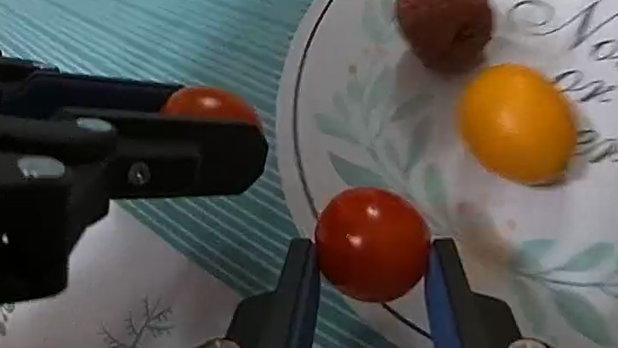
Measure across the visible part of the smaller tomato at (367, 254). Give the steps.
True size ≈ 2.5 cm
Edges: (353, 298), (389, 191)
Apparent size = √((389 − 353)² + (298 − 191)²) = 113 px
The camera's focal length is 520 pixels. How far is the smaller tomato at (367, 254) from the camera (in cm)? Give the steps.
Depth = focal length × true size ÷ apparent size = 520 × 2.5 ÷ 113 = 11.5 cm
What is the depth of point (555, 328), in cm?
13.1
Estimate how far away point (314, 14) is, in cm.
20.1
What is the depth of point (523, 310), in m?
0.135
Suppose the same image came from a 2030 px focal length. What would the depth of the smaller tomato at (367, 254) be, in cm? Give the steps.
Depth = focal length × true size ÷ apparent size = 2030 × 2.5 ÷ 113 = 44.9 cm
